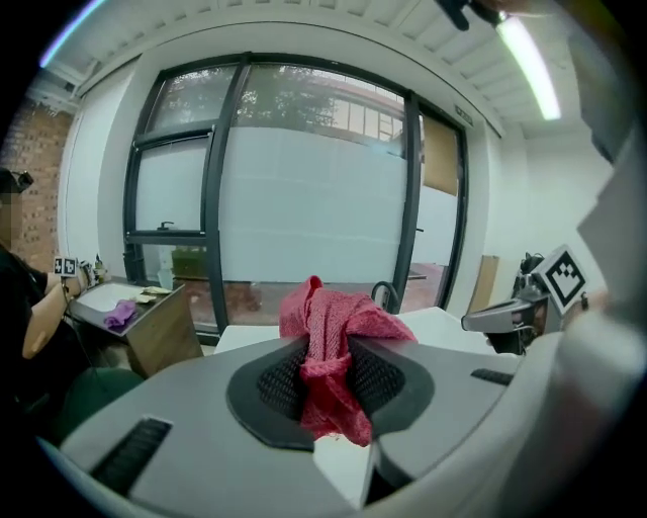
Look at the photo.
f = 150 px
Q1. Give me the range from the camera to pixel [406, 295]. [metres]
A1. 1.507 metres

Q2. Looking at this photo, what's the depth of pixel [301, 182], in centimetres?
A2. 105.8 centimetres

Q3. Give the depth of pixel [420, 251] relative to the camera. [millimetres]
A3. 1398 millimetres

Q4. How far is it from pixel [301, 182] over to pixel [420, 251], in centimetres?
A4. 128.4 centimetres

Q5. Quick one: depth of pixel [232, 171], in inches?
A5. 36.5 inches

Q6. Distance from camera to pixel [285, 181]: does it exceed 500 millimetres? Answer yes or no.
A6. yes

